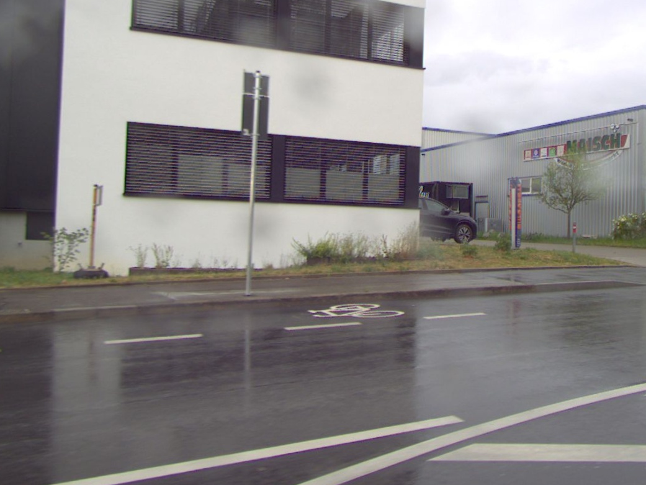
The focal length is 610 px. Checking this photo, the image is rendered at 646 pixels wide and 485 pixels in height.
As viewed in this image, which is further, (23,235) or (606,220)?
(606,220)

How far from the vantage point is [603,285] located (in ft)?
38.3

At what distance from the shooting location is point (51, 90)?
13.7 meters

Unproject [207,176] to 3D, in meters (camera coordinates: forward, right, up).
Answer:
(14.87, -2.82, 1.57)

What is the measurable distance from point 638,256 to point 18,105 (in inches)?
653

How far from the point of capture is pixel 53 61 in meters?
13.7

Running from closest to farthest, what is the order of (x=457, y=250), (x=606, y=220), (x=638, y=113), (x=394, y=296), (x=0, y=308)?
(x=0, y=308) → (x=394, y=296) → (x=457, y=250) → (x=638, y=113) → (x=606, y=220)

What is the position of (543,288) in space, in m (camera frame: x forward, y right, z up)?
(11.03, 3.97, -0.78)

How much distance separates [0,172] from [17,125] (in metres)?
1.09

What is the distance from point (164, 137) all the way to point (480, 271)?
25.7 feet

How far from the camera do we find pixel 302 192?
51.3ft

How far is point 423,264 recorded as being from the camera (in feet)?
41.4

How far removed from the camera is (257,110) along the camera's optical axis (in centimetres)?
903

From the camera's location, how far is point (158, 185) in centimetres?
1444

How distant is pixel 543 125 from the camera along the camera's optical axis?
33.2 m

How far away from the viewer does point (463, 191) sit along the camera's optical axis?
36672 mm

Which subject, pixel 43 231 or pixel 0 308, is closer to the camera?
pixel 0 308

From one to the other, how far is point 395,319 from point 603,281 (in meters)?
5.98

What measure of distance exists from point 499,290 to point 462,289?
2.44 feet

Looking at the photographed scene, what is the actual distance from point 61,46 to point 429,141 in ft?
118

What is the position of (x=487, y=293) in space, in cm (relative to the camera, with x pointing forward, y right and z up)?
(1037, 277, -82)

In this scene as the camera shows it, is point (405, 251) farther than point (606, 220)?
No

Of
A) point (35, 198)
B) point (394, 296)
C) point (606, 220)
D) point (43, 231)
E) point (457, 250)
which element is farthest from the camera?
point (606, 220)
